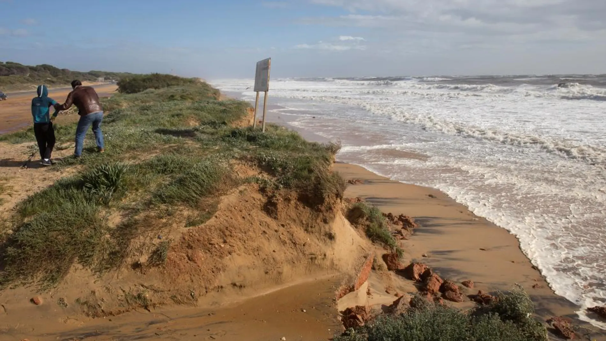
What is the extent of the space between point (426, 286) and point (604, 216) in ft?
14.7

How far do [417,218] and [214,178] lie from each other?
13.8 feet

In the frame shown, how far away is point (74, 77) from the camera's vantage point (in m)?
68.8

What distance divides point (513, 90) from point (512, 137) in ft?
85.8

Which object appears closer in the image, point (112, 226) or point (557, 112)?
point (112, 226)

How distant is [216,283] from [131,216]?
1371mm

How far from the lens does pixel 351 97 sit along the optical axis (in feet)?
130

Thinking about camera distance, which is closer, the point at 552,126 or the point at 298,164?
the point at 298,164

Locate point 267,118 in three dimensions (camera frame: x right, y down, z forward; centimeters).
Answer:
(-197, -289, 2248)

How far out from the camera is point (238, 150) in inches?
287

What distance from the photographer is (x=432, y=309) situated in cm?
398

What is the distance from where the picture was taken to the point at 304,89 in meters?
56.6

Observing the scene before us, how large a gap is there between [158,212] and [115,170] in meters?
1.00

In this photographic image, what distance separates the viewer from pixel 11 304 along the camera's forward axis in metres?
4.18

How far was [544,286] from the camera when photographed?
552 centimetres

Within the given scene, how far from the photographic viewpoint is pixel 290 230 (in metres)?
5.59

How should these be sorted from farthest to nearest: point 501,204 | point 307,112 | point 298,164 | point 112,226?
point 307,112 > point 501,204 > point 298,164 > point 112,226

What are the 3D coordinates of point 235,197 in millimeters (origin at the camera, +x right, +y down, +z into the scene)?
(-928, 379, 5621)

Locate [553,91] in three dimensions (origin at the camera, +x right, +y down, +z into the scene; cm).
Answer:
(2053, -647, 3328)

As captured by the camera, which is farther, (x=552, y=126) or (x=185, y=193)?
(x=552, y=126)

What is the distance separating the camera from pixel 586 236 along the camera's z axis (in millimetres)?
6789

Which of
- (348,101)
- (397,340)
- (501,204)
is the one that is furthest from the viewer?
(348,101)

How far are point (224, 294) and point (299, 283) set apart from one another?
970mm
